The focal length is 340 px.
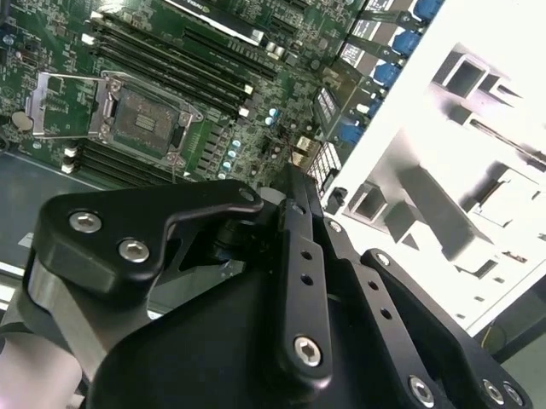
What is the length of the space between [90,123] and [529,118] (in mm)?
454

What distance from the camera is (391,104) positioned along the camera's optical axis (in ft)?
0.59

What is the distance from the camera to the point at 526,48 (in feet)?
1.03

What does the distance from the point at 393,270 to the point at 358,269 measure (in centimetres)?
2.1

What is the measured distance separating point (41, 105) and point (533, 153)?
487 mm

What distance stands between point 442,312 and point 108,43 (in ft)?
1.10

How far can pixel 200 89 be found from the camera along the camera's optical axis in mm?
324

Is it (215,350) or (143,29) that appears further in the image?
(143,29)

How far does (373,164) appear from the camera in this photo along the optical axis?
198mm

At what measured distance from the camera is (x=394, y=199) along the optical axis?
39.8 cm

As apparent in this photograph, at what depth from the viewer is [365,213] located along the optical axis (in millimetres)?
370

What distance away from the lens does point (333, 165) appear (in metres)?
0.25

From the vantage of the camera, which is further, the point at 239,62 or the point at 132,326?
the point at 239,62

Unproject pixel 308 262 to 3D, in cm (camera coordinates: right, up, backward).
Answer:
(1.0, -1.6, -9.0)

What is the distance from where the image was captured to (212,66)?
31.4 centimetres

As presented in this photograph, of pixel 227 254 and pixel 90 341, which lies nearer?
pixel 90 341

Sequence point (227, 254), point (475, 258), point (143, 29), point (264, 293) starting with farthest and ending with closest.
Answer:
point (143, 29), point (475, 258), point (227, 254), point (264, 293)

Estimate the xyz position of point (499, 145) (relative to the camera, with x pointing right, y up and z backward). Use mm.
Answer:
(246, 62, -361)

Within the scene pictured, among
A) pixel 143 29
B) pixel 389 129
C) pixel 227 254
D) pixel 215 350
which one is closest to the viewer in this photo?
pixel 215 350

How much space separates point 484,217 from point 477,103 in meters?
0.14

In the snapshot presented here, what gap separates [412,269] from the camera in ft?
1.49

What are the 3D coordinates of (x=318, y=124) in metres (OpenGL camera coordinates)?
(0.046, 0.076, -0.330)

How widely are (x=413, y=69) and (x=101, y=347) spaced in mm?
179
